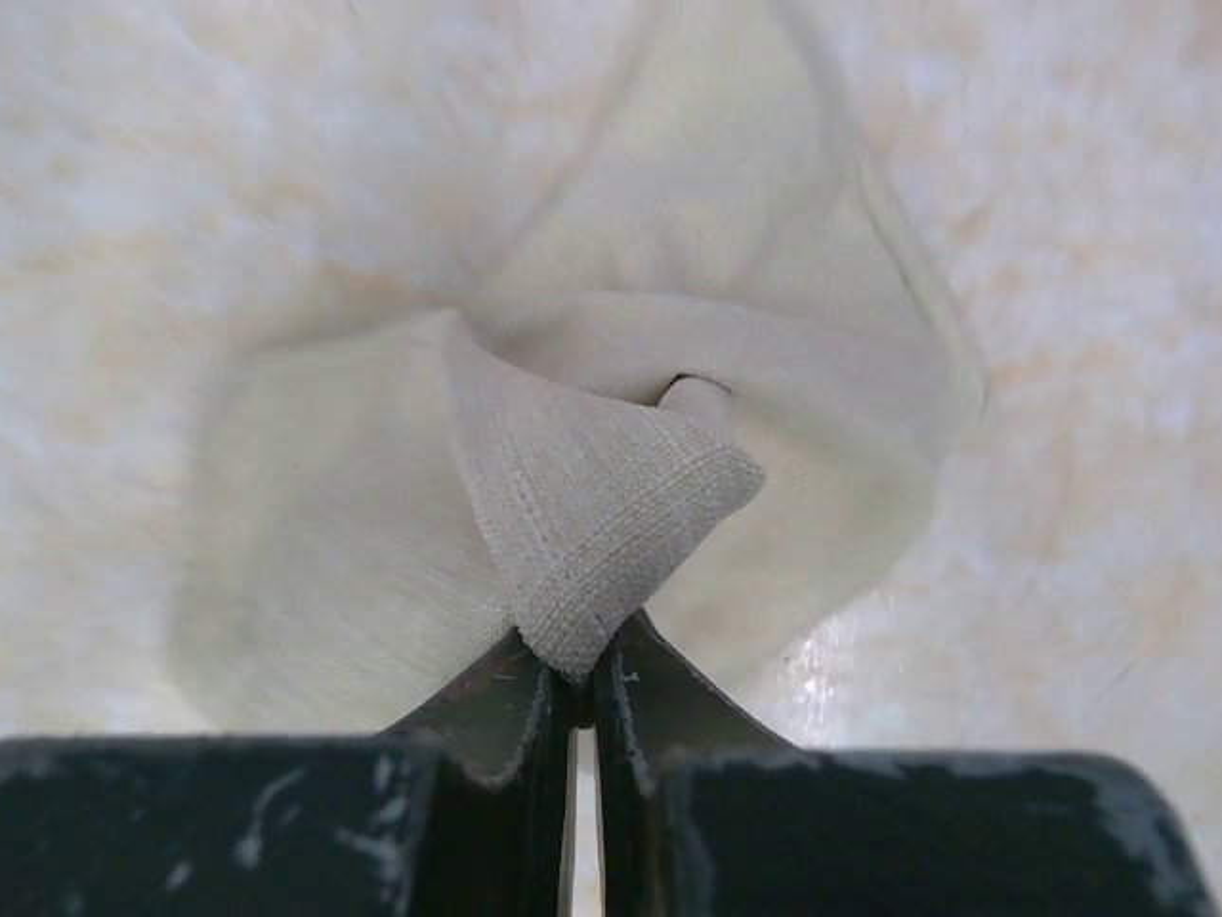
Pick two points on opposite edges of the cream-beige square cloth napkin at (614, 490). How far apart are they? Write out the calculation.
Actual size ≈ 17.2 cm
Opposite edges: (453, 308), (764, 660)
Size in pixels = √((764 − 453)² + (660 − 308)²) = 470 px
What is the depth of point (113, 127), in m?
0.316
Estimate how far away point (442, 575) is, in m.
0.282
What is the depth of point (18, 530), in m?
0.311
